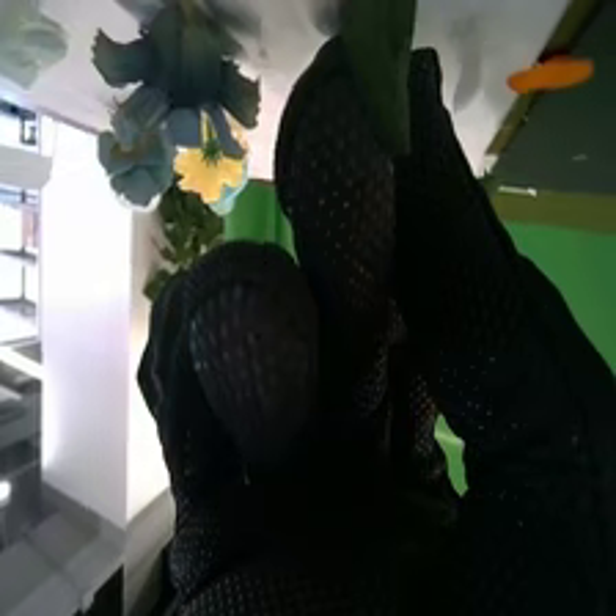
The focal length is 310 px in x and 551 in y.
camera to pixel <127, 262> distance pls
2.68 m.
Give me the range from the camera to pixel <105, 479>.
2.80 m.
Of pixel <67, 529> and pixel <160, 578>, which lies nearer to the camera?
Pixel <67, 529>.
